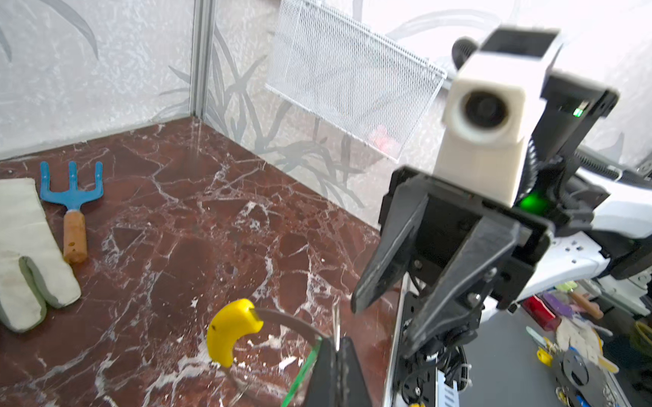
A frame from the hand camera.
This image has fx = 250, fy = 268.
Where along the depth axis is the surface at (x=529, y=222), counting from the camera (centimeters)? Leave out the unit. 14.3
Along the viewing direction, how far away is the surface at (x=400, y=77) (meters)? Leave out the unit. 0.541
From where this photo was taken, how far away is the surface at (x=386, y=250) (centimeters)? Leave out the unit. 13.7
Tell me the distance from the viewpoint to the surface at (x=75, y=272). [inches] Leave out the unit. 14.0
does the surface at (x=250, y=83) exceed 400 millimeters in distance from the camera Yep.
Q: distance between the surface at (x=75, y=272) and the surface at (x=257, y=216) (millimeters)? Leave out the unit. 285
